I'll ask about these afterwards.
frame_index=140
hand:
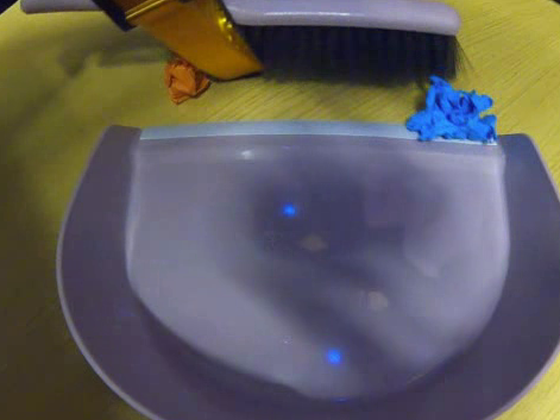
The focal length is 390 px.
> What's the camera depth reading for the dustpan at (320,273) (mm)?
Around 165 millimeters.
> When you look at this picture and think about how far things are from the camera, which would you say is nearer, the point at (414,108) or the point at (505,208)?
The point at (505,208).
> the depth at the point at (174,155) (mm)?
Around 195 millimeters.
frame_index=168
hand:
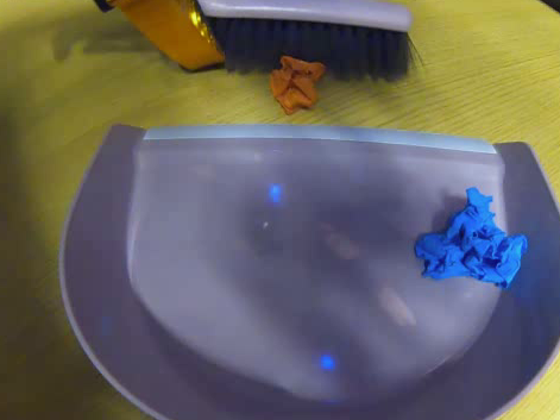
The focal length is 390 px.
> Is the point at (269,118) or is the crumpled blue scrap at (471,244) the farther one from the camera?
The point at (269,118).
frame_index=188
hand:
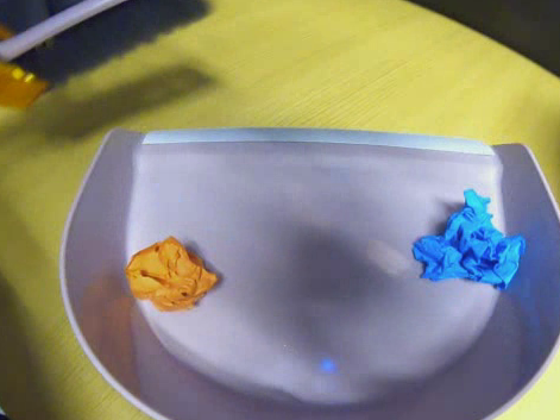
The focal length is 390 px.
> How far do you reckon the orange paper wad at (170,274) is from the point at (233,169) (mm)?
Around 65 millimeters.
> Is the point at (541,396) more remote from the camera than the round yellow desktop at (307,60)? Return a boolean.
False
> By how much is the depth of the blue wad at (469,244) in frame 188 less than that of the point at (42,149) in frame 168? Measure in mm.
91 millimeters.
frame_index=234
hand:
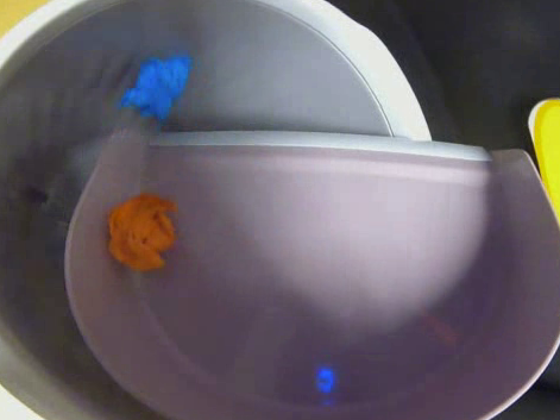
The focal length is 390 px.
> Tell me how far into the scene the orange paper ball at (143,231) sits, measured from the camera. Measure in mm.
Around 166 millimeters.
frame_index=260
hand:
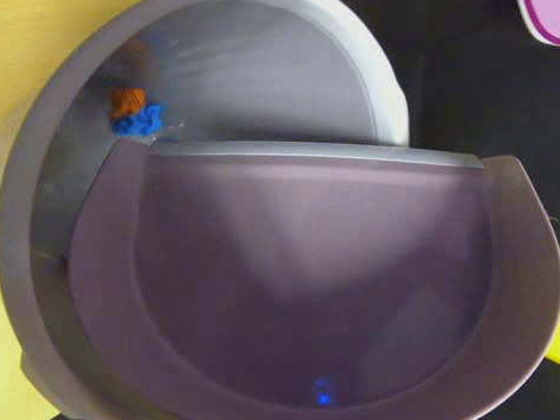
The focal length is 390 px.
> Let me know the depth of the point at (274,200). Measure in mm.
Around 169 millimeters.
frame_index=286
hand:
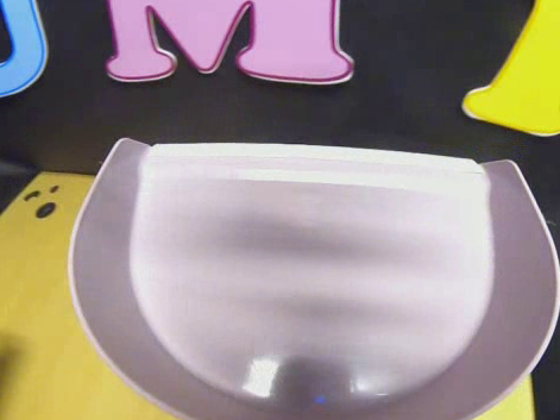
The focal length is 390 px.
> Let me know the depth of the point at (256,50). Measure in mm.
Around 466 millimeters.
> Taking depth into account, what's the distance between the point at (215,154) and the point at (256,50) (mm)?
Around 354 millimeters.
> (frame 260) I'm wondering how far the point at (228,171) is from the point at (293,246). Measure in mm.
Around 48 millimeters.
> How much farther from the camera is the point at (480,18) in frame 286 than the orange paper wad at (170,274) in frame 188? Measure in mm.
182 millimeters.
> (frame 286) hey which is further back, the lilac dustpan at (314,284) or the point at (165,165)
The point at (165,165).
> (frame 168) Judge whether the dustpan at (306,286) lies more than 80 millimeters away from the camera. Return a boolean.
True
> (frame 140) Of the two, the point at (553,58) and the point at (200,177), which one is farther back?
The point at (553,58).
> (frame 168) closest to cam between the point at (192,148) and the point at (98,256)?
The point at (98,256).
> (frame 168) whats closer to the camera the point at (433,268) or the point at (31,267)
The point at (433,268).
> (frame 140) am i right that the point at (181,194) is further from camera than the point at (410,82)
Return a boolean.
False
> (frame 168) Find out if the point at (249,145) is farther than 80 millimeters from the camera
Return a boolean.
True
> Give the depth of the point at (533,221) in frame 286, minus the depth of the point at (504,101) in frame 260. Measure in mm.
-144 millimeters.
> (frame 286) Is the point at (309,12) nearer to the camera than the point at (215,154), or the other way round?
The point at (215,154).
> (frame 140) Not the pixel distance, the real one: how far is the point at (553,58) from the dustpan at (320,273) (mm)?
Around 282 millimeters.
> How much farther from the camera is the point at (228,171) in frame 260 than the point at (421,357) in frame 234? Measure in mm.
30 millimeters.
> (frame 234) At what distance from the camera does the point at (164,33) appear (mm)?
Around 194 millimeters.
